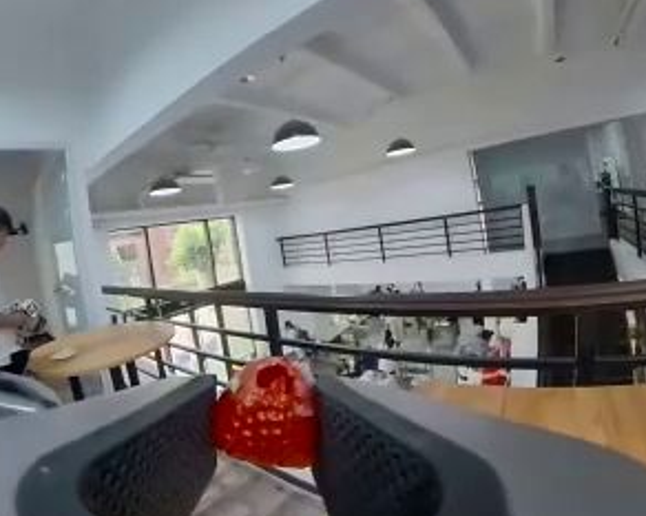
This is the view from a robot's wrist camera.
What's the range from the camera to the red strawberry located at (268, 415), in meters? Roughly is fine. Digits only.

0.10

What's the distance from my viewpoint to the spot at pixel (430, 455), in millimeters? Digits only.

69

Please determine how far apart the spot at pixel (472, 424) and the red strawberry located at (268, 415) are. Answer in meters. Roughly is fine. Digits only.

0.06

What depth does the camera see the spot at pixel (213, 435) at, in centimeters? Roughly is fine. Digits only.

10

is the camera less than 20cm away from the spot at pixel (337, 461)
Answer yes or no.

yes

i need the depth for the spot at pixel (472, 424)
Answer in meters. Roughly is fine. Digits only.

0.08

